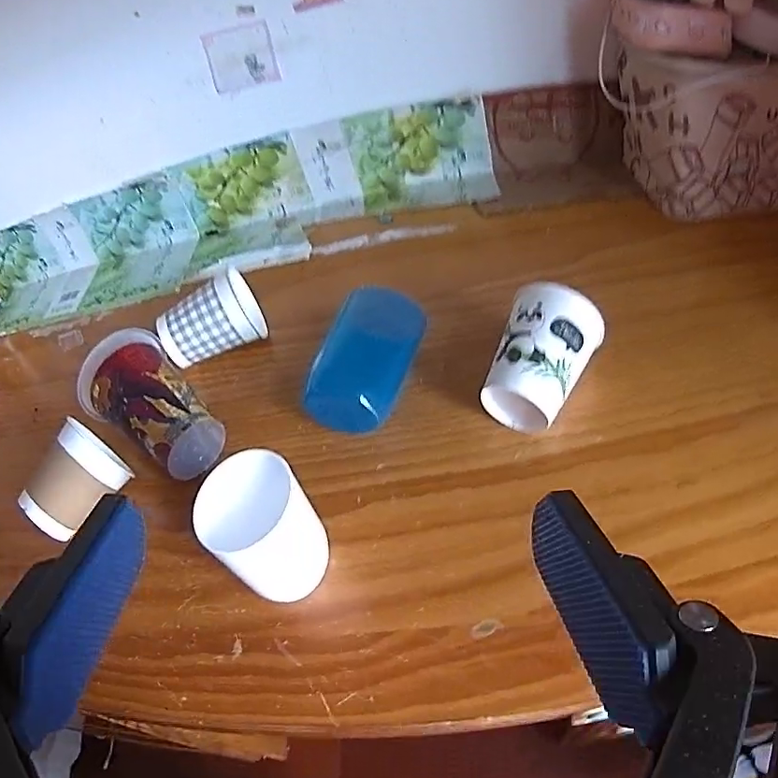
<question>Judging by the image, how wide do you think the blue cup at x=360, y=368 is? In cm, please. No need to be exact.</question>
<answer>Roughly 7 centimetres.</answer>
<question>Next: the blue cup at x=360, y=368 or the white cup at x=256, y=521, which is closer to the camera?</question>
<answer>The white cup is closer to the camera.</answer>
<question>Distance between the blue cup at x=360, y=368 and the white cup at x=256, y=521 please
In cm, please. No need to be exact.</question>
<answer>Estimated: 14 centimetres.</answer>
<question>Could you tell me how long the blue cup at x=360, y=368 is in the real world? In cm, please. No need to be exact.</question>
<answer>It's about 11 centimetres long.</answer>
